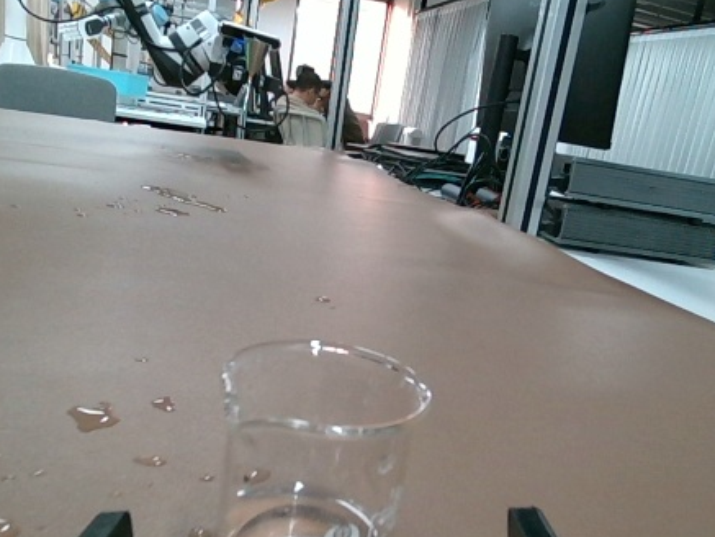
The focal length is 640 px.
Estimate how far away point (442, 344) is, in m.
0.38
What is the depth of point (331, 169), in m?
1.33
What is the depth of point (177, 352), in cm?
30.5
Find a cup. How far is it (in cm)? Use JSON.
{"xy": [290, 527], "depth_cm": 15.3}
